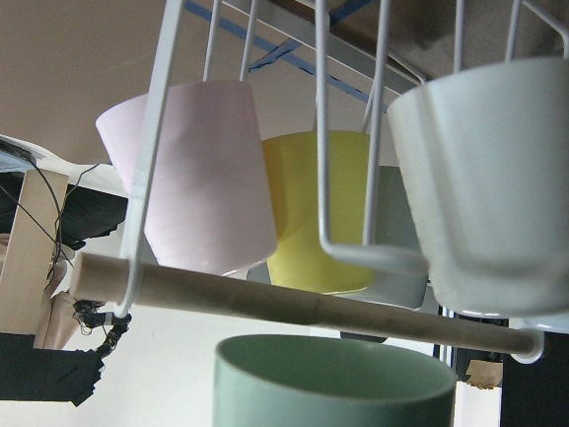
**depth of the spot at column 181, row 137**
around 0.180 metres

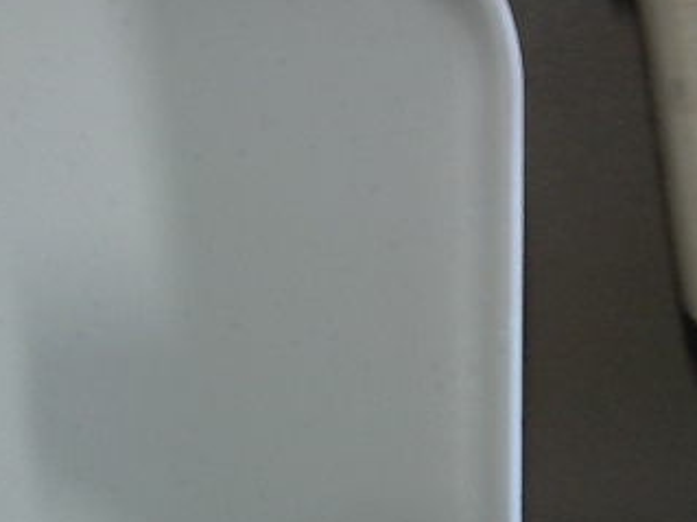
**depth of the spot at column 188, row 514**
around 0.170 metres

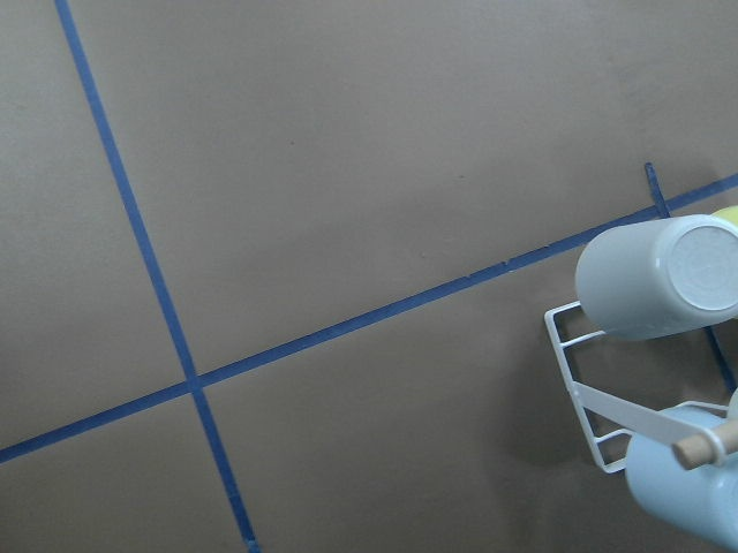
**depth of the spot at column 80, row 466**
around 0.427 metres

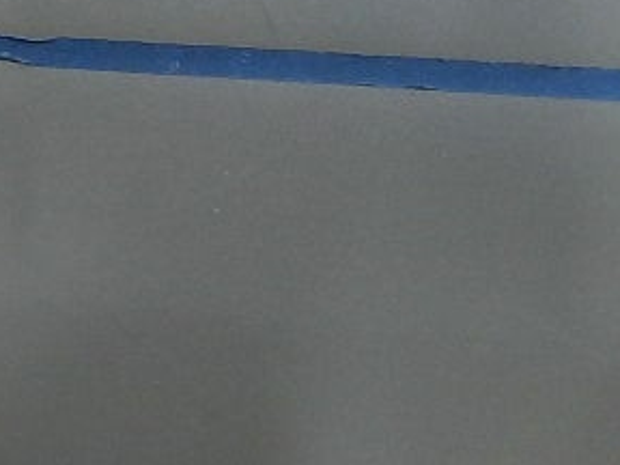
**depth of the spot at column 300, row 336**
around 0.312 metres

